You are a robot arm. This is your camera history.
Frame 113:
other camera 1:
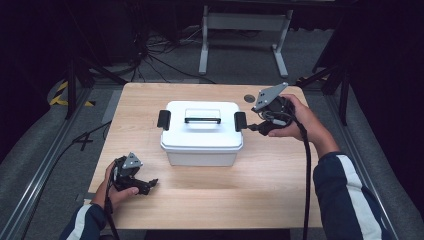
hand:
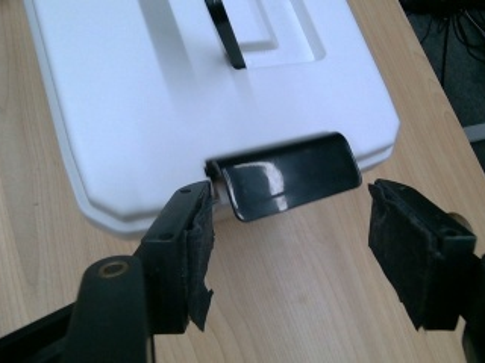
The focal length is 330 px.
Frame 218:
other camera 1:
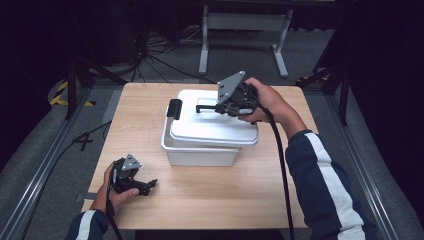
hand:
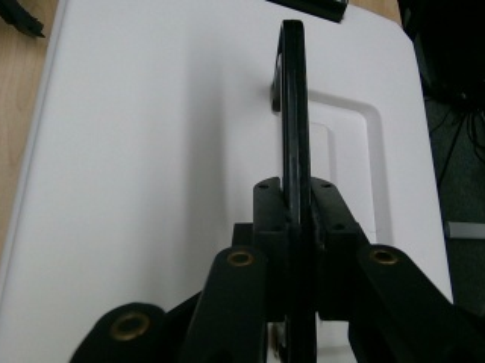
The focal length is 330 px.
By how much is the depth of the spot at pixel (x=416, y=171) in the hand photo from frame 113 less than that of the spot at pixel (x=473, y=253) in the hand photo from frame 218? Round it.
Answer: 91 cm
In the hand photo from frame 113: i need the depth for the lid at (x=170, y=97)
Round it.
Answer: 17 cm
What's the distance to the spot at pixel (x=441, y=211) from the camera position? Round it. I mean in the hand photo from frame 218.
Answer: 126 cm
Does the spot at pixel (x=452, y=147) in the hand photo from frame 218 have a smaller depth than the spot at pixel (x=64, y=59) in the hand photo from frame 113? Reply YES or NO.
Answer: NO
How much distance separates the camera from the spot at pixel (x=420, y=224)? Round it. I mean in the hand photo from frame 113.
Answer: 7 cm
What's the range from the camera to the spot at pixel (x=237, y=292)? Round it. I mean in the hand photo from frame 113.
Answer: 28 cm
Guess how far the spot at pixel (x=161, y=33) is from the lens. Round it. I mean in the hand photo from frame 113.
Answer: 18 cm
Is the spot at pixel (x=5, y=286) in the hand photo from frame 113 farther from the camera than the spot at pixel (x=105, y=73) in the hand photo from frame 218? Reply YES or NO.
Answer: YES
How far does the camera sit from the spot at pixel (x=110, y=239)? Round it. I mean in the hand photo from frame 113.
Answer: 27 cm
